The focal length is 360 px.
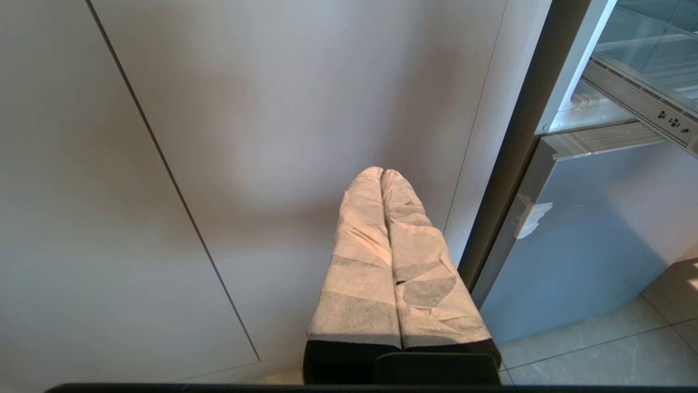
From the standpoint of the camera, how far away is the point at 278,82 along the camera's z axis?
1.395 feet

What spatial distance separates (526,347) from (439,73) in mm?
995

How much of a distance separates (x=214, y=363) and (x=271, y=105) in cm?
74.7

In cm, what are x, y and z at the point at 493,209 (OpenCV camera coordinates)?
(29.5, 2.3, 72.3)

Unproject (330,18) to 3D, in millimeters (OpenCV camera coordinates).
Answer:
(-20, -197, 389)

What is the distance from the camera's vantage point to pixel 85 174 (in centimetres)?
44.5

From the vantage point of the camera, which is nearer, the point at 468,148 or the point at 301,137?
the point at 301,137

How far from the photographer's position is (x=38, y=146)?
405 millimetres

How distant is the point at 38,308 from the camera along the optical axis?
591 mm

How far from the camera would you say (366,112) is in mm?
487

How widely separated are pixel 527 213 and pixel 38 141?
27.93 inches

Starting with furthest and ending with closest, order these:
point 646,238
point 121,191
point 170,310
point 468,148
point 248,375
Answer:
point 248,375, point 646,238, point 170,310, point 468,148, point 121,191

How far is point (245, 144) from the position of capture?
0.47 meters

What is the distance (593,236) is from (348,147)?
58.2 centimetres

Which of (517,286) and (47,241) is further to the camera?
(517,286)

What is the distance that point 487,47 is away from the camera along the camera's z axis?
1.531ft

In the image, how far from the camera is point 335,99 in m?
0.46

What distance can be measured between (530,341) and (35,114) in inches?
50.91

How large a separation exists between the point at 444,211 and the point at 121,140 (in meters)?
0.54

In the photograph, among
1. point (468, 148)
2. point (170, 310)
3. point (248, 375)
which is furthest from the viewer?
point (248, 375)

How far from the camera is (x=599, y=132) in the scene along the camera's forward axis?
58.6 centimetres

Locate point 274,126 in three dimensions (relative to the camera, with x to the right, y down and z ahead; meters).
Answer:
(-0.098, -0.094, 0.465)

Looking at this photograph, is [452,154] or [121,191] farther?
[452,154]
